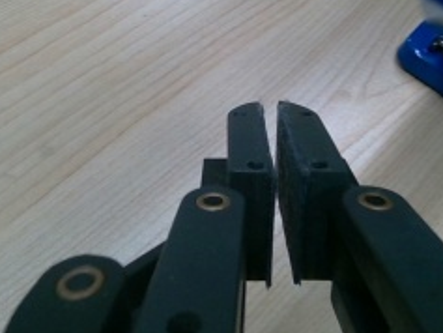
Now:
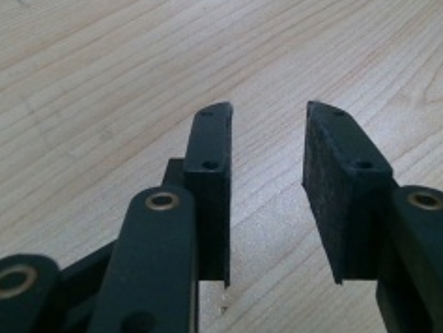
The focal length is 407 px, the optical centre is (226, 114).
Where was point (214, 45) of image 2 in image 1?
[155, 52]
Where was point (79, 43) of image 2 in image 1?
[16, 58]
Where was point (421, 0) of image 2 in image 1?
out of view
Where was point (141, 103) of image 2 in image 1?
[82, 116]
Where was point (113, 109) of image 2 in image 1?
[53, 124]
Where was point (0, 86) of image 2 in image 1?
out of view
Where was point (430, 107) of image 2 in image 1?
[370, 101]
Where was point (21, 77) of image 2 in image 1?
out of view
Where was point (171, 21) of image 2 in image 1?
[111, 30]
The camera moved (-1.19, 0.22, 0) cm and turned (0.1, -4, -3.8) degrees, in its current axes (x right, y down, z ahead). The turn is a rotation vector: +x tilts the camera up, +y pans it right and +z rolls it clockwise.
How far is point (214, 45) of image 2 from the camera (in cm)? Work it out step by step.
Match in image 1: (155, 52)
Lens distortion: small
Without the rotation = (155, 52) rotated by (-0.1, 4, 3.8) degrees = (188, 50)
Shift in x = 188 − 214 = -26 px
Pixels from centre = 188 − 226 = -38 px
Depth = (focal length × move right − pixels from centre × move ahead) ÷ shift = (407 × (-1.19) − (-38) × 0) ÷ (-26) = (-484.33 − 0) ÷ (-26) = -484.33 ÷ (-26) = 18.6 cm
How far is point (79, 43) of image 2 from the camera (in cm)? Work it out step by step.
Match in image 1: (16, 58)
Lens distortion: small
Without the rotation = (16, 58) rotated by (-0.1, 4, 3.8) degrees = (55, 48)
Shift in x = 55 − 79 = -24 px
Pixels from centre = 55 − 226 = -171 px
Depth = (focal length × move right − pixels from centre × move ahead) ÷ shift = (407 × (-1.19) − (-171) × 0) ÷ (-24) = (-484.33 − 0) ÷ (-24) = -484.33 ÷ (-24) = 20.2 cm
